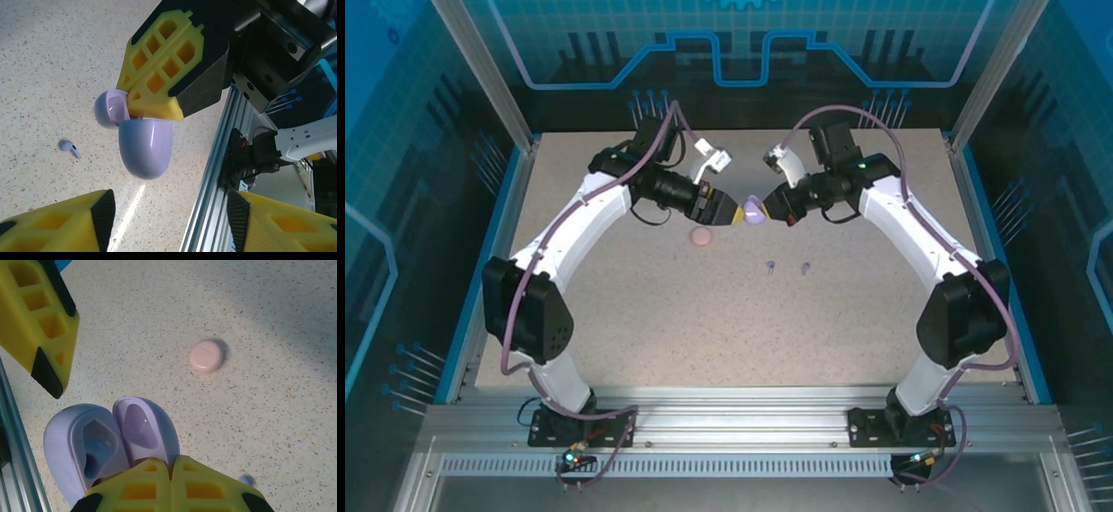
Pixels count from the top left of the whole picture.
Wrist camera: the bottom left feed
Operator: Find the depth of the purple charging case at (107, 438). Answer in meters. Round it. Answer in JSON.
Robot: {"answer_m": 0.08}
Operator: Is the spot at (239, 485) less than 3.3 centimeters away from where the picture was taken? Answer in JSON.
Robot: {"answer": false}
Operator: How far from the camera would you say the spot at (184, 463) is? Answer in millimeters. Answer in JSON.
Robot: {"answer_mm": 83}
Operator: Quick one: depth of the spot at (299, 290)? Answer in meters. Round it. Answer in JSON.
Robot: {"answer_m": 0.32}
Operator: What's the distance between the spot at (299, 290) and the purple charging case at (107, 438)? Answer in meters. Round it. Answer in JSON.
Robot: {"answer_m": 0.35}
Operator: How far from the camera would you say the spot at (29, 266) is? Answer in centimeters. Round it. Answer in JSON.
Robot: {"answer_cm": 9}
